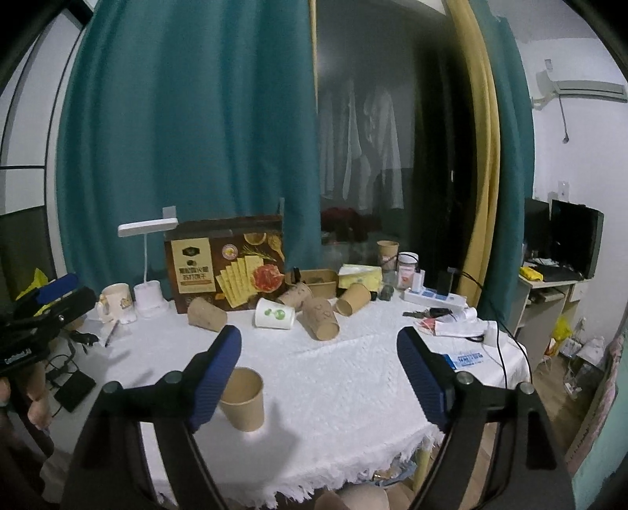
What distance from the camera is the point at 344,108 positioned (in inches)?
40.95

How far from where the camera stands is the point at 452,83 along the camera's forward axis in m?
0.858

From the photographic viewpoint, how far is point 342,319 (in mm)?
607

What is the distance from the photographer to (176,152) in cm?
56.8

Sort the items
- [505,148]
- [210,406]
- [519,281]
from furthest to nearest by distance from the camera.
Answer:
1. [519,281]
2. [505,148]
3. [210,406]

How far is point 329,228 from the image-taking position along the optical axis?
3.873ft

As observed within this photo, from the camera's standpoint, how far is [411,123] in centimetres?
119.1

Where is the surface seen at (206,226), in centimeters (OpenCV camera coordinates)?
(-28.6, -9.4, 56.7)

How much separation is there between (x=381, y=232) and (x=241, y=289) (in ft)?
3.124

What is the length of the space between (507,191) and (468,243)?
313 millimetres

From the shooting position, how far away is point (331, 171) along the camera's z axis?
1122mm

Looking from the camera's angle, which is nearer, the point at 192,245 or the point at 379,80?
the point at 192,245

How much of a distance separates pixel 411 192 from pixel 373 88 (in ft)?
2.174

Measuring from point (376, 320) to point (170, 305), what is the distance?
0.615 m

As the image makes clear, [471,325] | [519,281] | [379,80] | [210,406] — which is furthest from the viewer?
[379,80]

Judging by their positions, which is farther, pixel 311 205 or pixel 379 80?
pixel 379 80

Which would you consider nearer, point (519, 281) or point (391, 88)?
point (519, 281)

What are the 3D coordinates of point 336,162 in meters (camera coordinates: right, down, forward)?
(0.096, -0.497, 1.120)

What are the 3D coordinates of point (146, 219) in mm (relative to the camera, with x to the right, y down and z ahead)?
(-533, -134, 604)

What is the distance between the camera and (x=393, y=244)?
809mm

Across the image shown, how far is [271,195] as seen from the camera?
2.309 ft

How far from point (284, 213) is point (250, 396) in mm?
529

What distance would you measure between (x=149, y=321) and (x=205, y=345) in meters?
0.231
